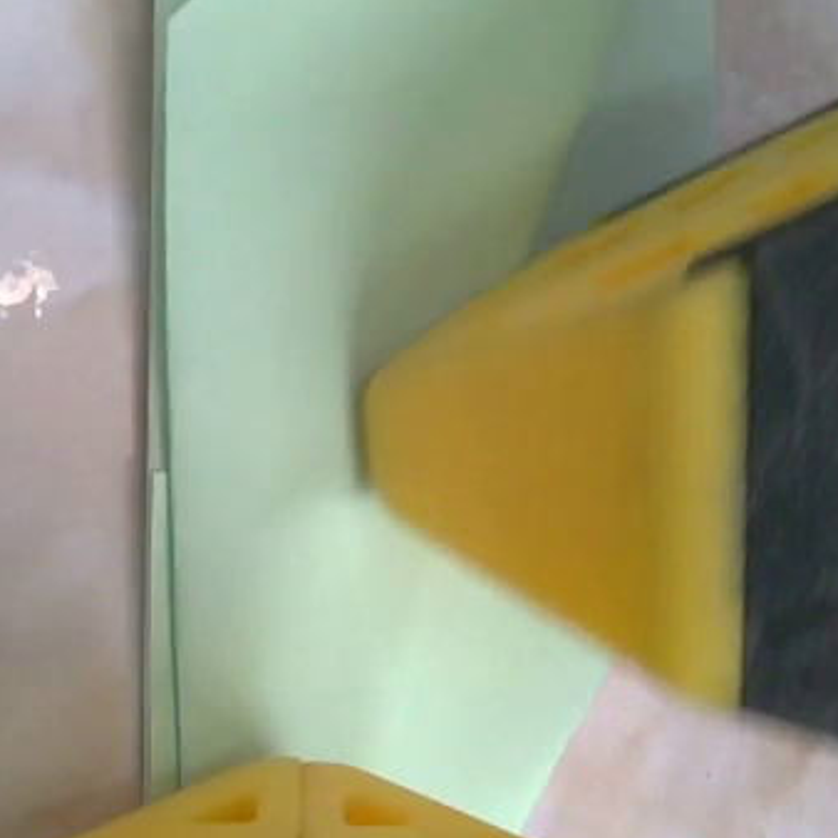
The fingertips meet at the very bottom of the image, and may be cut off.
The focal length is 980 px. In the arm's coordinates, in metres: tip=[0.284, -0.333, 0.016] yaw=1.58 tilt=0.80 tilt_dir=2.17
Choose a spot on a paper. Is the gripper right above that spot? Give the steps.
Paper: at (385, 38)
Spot straight below the gripper: (278, 802)
Offset right in the picture: about 0.010 m
Offset up in the picture: about 0.076 m
Picture right, in the arm's axes = (cos(yaw), sin(yaw)) = (cos(1.58), sin(1.58)) = (-0.009, 1.000)
Picture up, in the arm's axes = (-sin(yaw), cos(yaw)) = (-1.000, -0.009)
Move = offset right * picture right + offset up * picture up = 0.010 * (-0.009, 1.000) + 0.076 * (-1.000, -0.009) = (-0.076, 0.009) m
New position = tip + move = (0.284, -0.333) + (-0.076, 0.009) = (0.208, -0.324) m
Distance to move = sqrt((-0.076)^2 + 0.009^2) = 0.077 m
Lined up (within 0.02 m)? 0.077 >= 0.02, so no
